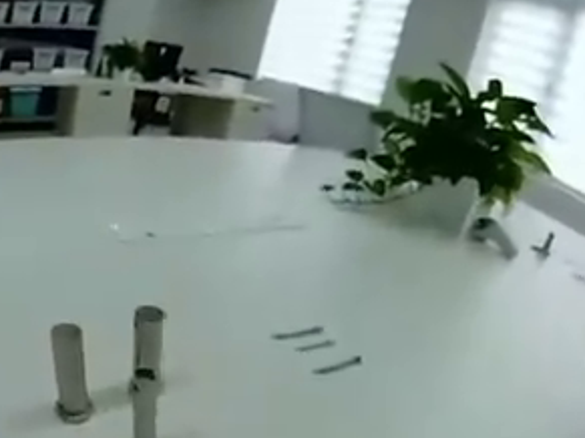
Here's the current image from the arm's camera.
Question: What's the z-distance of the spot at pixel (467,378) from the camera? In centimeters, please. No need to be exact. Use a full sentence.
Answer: Seen from the camera, the spot at pixel (467,378) lies at a depth of 38 centimeters.

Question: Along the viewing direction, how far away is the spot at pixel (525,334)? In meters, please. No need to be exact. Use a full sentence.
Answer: The z-distance from the camera to the spot at pixel (525,334) is 0.51 meters.

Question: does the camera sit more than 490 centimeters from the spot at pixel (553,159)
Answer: No.

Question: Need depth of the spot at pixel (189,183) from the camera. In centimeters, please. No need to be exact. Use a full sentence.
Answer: The depth of the spot at pixel (189,183) is 74 centimeters.

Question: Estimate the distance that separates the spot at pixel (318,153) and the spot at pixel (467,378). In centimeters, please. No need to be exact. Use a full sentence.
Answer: A string stretched from the spot at pixel (318,153) to the spot at pixel (467,378) would measure 107 centimeters.

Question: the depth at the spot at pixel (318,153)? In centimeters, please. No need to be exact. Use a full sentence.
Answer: The spot at pixel (318,153) has a depth from the camera of 138 centimeters.

